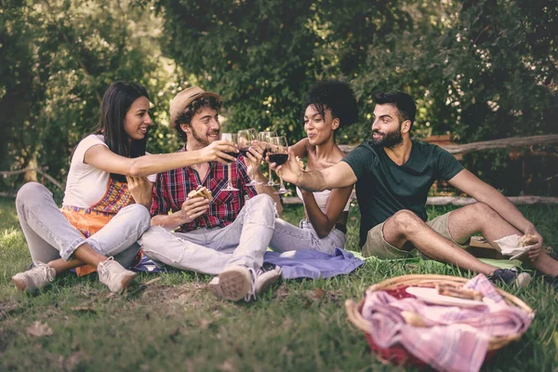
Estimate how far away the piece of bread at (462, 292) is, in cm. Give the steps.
Edge pixels: (436, 288), (482, 296)
True span ≈ 23.7 cm
Span in pixels = sqrt((482 - 436)^2 + (296 - 288)^2) = 47 px
Focal length ≈ 540 px
Distance from the camera = focal length * true span / span in pixels = 540 * 23.7 / 47 = 272.3 cm
